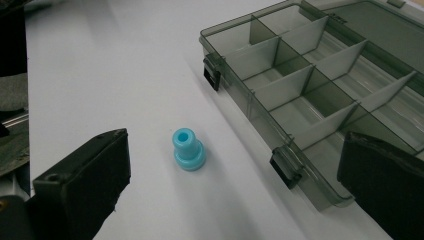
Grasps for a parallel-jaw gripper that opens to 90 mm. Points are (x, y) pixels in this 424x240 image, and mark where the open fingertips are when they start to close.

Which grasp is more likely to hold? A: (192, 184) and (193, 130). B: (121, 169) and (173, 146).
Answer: A

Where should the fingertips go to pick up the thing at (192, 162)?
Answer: [[164, 166], [216, 144]]

